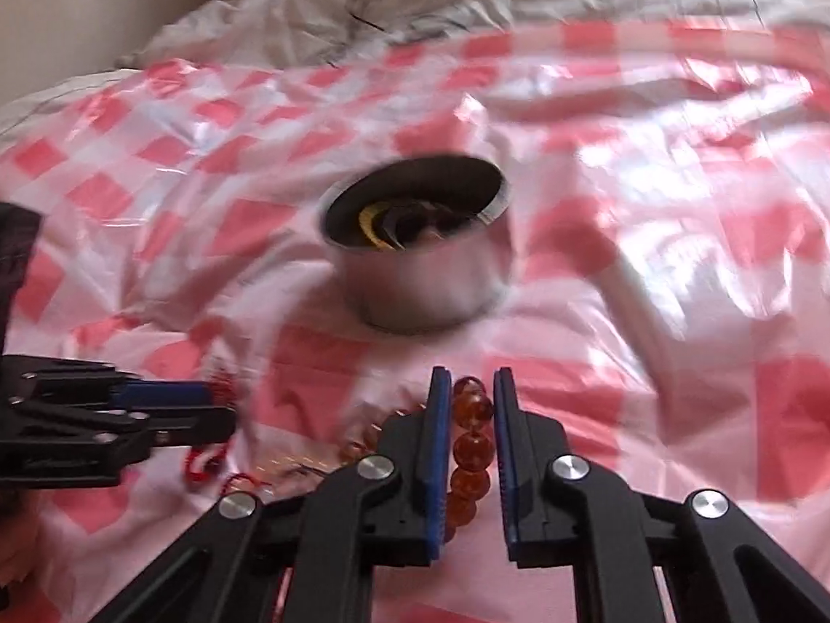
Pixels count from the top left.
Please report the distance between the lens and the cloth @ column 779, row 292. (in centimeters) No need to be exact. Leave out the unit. 16
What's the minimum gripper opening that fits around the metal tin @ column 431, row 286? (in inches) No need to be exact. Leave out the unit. 3
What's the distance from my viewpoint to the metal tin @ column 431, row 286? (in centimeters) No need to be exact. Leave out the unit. 20
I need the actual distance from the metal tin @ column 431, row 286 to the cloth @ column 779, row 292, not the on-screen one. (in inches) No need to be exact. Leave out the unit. 6
